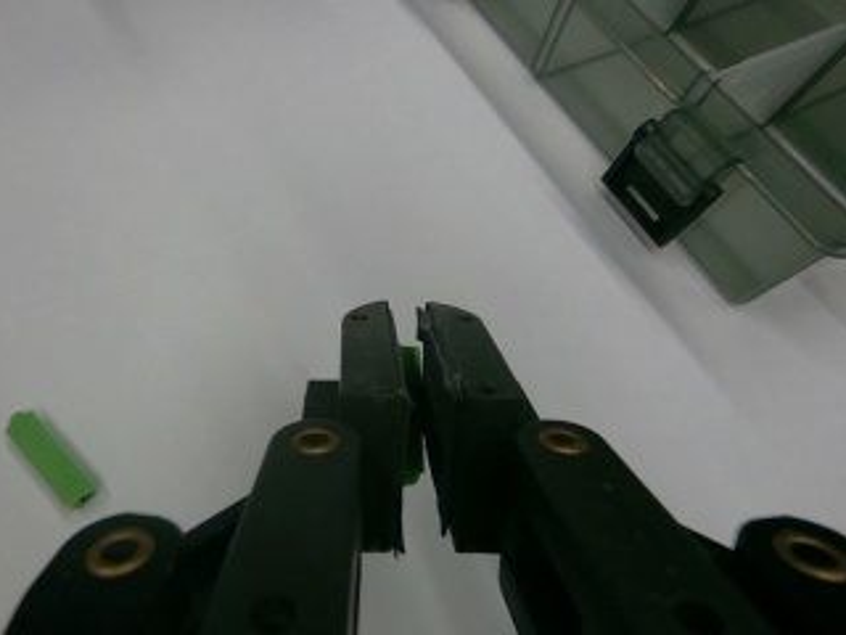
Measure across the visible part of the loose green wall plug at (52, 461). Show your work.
Actual size ≈ 2.6 cm
Endpoints: (14, 413), (86, 502)
Size in the image = √((86 − 14)² + (502 − 413)²) = 114 px
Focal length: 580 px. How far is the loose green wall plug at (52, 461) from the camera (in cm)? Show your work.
Distance = focal length × actual size / size in the image = 580 × 2.6 / 114 = 13.2 cm
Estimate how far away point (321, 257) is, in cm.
15.6
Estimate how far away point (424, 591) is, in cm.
12.3
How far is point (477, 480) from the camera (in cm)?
7.4
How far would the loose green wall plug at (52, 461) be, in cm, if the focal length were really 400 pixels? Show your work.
Distance = focal length × actual size / size in the image = 400 × 2.6 / 114 = 9.1 cm
